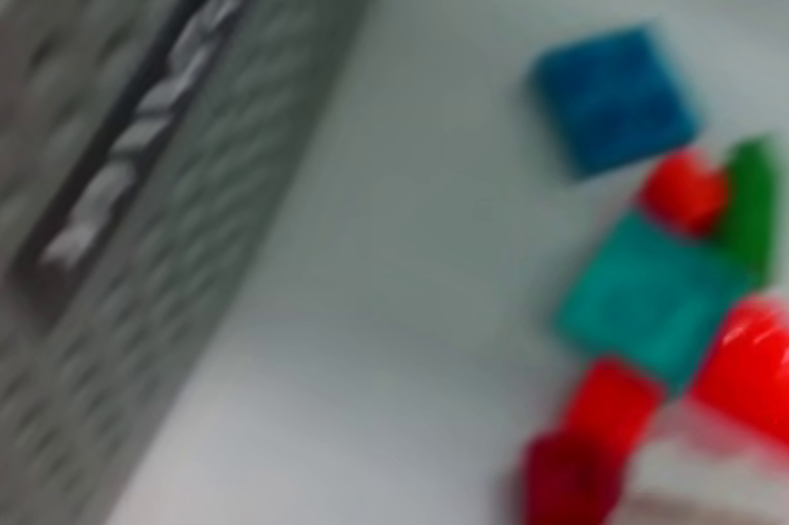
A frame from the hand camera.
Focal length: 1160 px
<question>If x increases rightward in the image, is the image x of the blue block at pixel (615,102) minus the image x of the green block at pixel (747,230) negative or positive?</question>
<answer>Negative</answer>
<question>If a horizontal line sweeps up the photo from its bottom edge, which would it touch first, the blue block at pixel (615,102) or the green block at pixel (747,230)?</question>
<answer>The green block</answer>
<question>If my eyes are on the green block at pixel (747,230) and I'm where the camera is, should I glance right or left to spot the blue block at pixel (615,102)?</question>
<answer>Left</answer>
